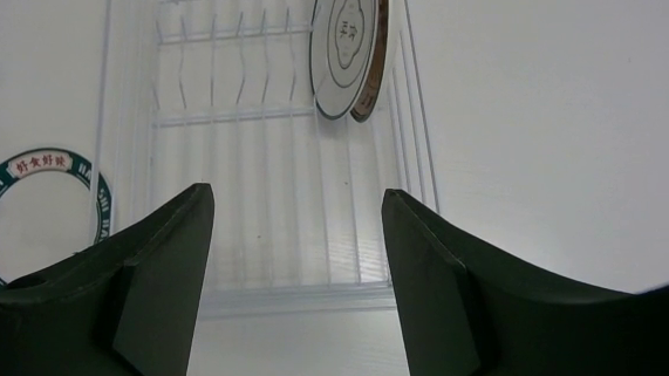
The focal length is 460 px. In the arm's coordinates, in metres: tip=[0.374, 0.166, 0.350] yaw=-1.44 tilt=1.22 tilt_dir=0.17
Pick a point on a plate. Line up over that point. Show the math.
Plate: pixel (345, 14)
Spot straight below the gripper: (329, 272)
Error right in the picture ≈ 0.025 m
Error up in the picture ≈ 0.252 m
Picture right, in the arm's axes = (cos(yaw), sin(yaw)) = (cos(-1.44), sin(-1.44)) = (0.130, -0.991)
Picture up, in the arm's axes = (-sin(yaw), cos(yaw)) = (0.991, 0.130)
Move = error right × picture right + error up × picture up = 0.025 × (0.130, -0.991) + 0.252 × (0.991, 0.130) = (0.253, 0.008) m
Target = tip + move = (0.374, 0.166) + (0.253, 0.008) = (0.627, 0.174) m
Distance to move = √(0.253² + 0.008²) = 0.253 m
Lined up already (within 0.02 m)? 0.253 ≥ 0.02, so no
